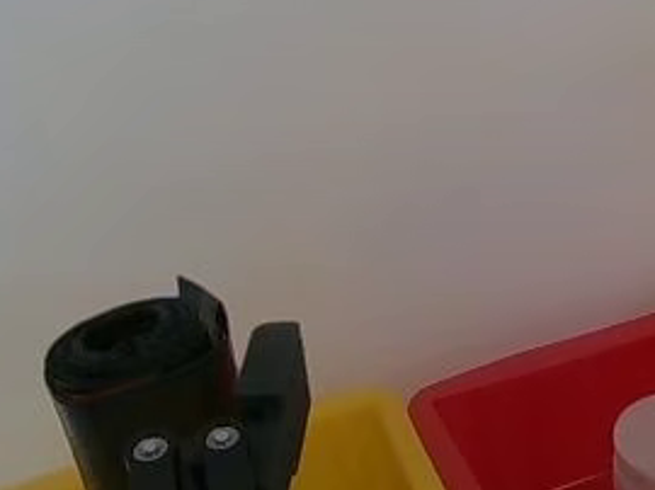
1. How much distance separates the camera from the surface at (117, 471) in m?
About 0.28 m.
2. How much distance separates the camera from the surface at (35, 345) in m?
About 0.39 m.
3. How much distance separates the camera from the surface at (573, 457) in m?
About 0.42 m.
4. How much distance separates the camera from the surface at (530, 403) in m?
About 0.40 m.
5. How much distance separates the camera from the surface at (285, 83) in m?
About 0.36 m.
